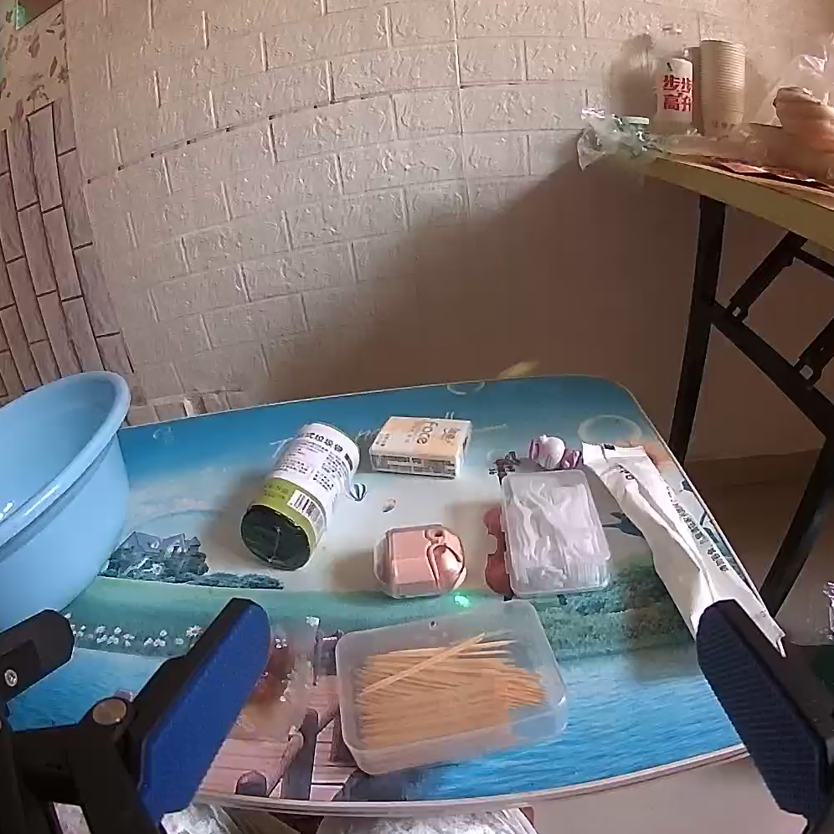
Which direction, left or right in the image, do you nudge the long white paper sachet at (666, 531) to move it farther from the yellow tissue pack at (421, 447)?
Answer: right
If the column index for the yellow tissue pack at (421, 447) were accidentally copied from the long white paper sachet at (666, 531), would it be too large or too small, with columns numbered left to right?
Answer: too large
